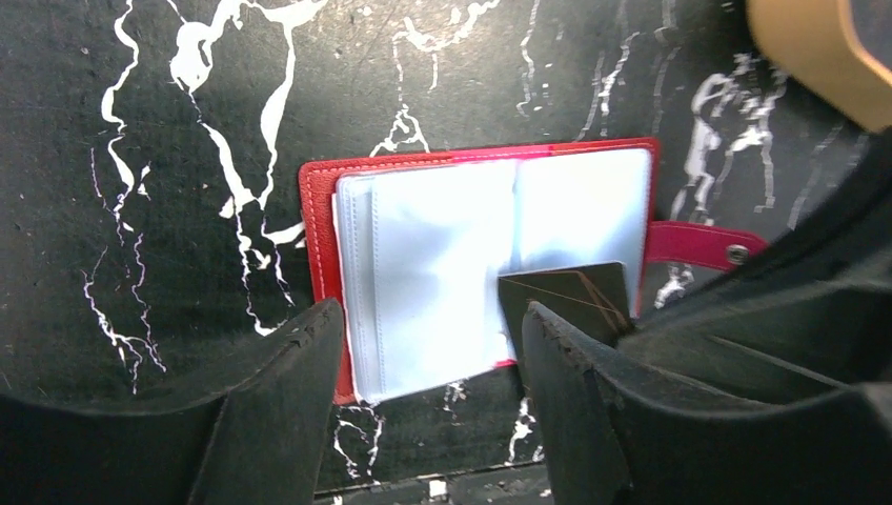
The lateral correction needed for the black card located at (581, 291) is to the right.
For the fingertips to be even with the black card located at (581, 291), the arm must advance 27 millimetres.
